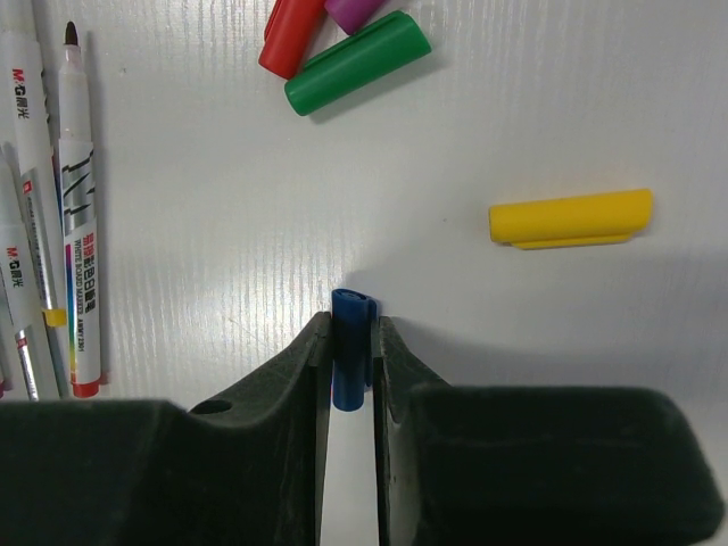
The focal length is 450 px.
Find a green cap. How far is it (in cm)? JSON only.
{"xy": [393, 42], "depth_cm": 11.8}
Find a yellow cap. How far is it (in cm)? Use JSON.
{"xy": [603, 218], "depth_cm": 12.0}
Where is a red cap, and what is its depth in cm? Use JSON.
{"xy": [294, 22], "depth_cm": 12.2}
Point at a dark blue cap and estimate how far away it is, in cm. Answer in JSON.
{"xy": [353, 307], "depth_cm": 14.2}
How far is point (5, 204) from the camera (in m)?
0.161
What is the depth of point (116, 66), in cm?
14.3
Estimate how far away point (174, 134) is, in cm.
14.6
